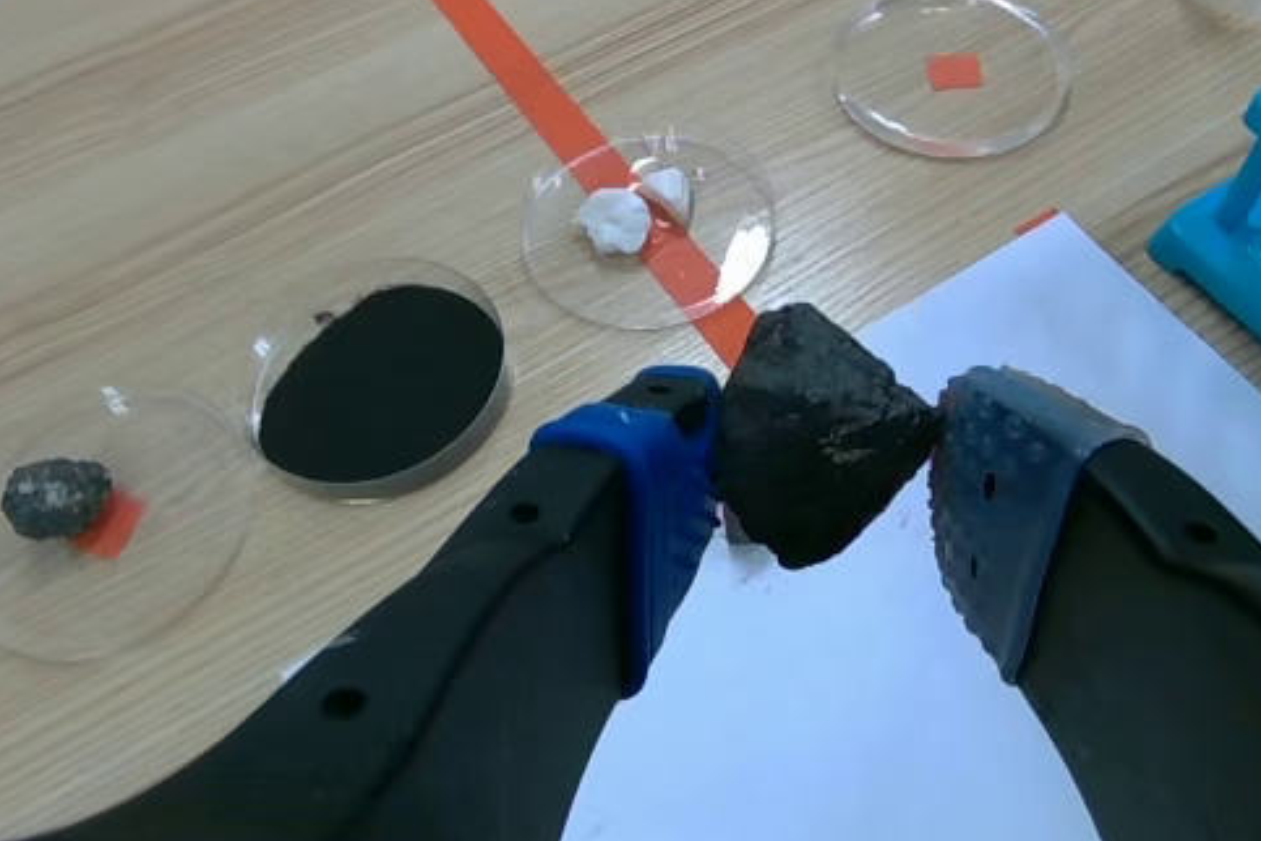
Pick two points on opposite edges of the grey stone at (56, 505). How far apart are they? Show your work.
Physical size ≈ 2.3 cm
Opposite edges: (56, 458), (56, 536)
Size in the image = 536 − 458 = 78 px
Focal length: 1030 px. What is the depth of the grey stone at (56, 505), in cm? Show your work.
Distance from the camera = focal length × physical size / size in the image = 1030 × 2.3 / 78 = 30.4 cm
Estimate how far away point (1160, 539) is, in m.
0.097
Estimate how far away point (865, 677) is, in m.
0.284
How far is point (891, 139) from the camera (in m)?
0.393
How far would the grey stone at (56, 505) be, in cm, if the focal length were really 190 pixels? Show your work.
Distance from the camera = focal length × physical size / size in the image = 190 × 2.3 / 78 = 5.6 cm
